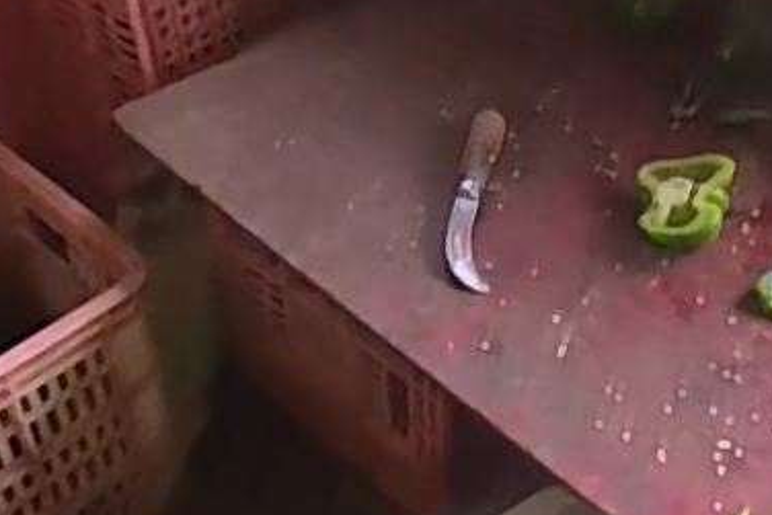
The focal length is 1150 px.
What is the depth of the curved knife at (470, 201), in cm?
85.4
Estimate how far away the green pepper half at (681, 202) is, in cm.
85.1
